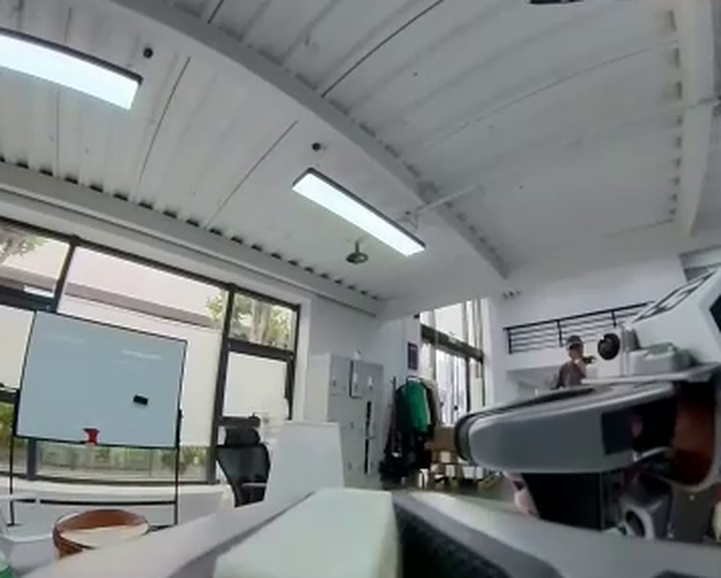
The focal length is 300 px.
(1) how far is it the spot at (x=574, y=306) to the brown bowl at (x=99, y=534)
Answer in m.
Solution: 9.20
(2) how far is it the spot at (x=138, y=225) to the spot at (x=538, y=128)
Answer in m.
Solution: 3.34
(3) how far is it the spot at (x=546, y=112) to the spot at (x=223, y=490)
Answer in m.
Solution: 4.03
(4) how far is it the spot at (x=453, y=298) to the spot at (x=340, y=132)
Answer in m.
Solution: 2.75
(5) Along the viewing direction, how far away is the brown bowl at (x=99, y=534), in m?
Solution: 0.22
(6) what depth is the spot at (x=138, y=225) at
Answer in m.
Solution: 2.52
(7) Seen from the camera, which is farther off, the spot at (x=574, y=306) or the spot at (x=340, y=132)?
Solution: spot at (x=574, y=306)
